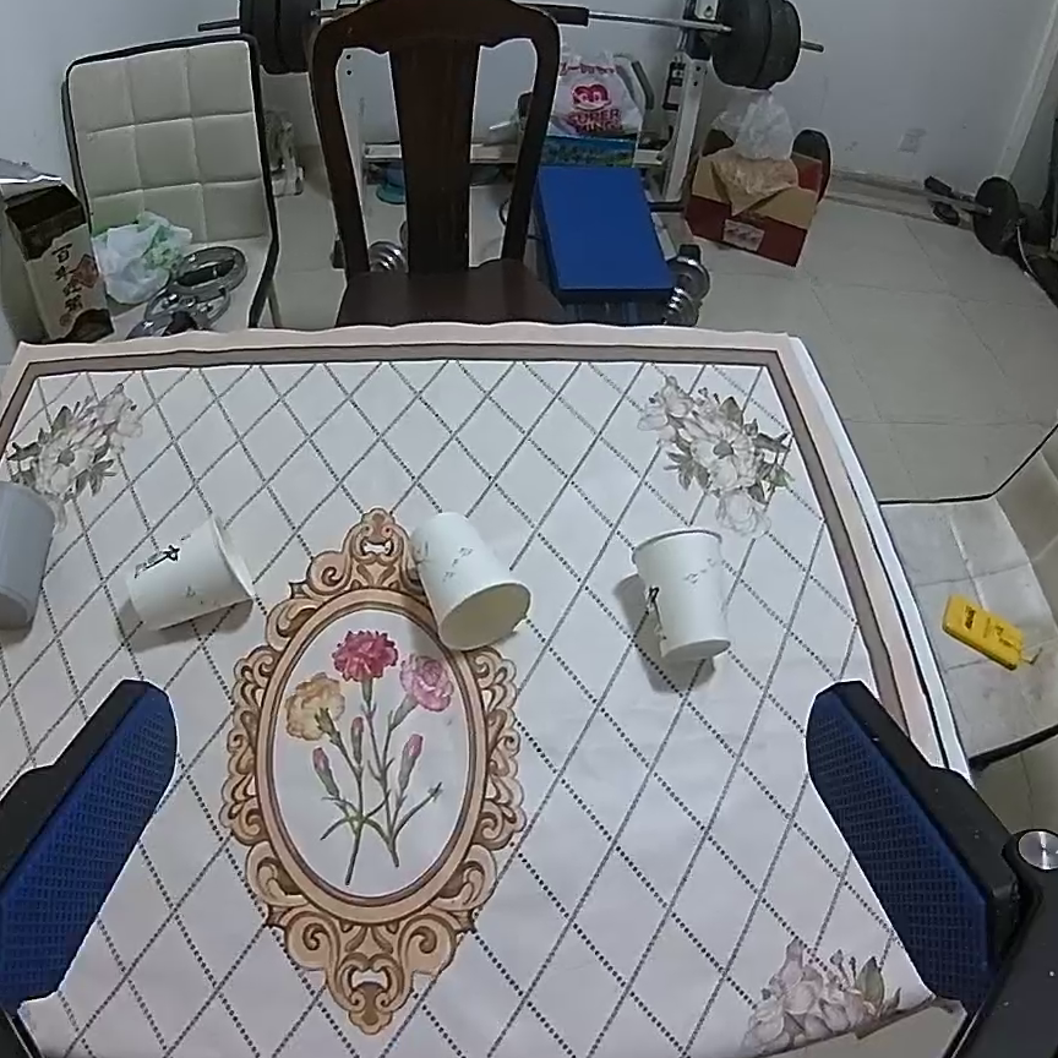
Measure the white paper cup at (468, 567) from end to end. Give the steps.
Real size ≈ 10.7 cm
Edges: (450, 513), (494, 643)
Apparent size = √((494 - 450)² + (643 - 513)²) = 137 px
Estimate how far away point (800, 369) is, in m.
0.810
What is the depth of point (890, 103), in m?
2.300
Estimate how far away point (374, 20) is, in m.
1.105
